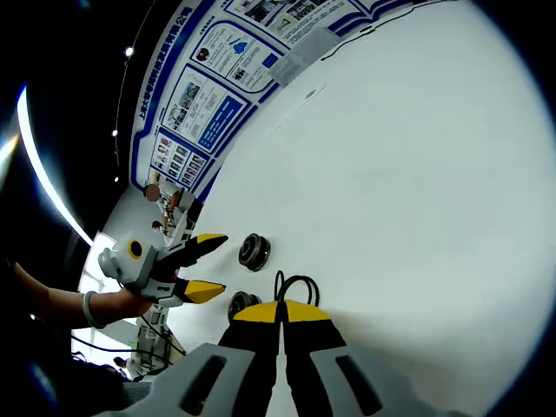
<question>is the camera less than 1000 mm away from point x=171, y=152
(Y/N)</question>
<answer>N</answer>
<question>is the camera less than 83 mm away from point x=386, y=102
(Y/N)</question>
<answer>N</answer>
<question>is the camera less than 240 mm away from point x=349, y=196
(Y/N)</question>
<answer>Y</answer>
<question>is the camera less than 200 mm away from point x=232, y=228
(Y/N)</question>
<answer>N</answer>
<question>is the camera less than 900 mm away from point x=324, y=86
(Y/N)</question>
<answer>Y</answer>
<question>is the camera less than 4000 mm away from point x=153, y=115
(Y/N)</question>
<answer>Y</answer>
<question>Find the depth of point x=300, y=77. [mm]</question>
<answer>roughly 711 mm</answer>
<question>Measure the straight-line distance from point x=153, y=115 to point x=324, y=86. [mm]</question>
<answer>roughly 2998 mm</answer>
